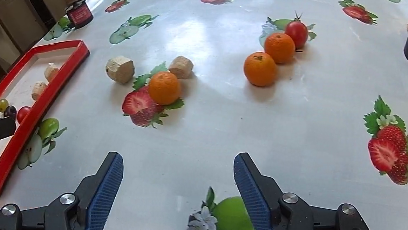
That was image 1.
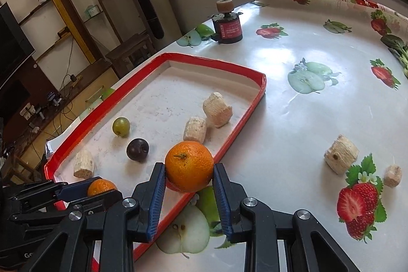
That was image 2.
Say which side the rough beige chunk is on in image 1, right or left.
Left.
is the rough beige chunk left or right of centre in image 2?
Right.
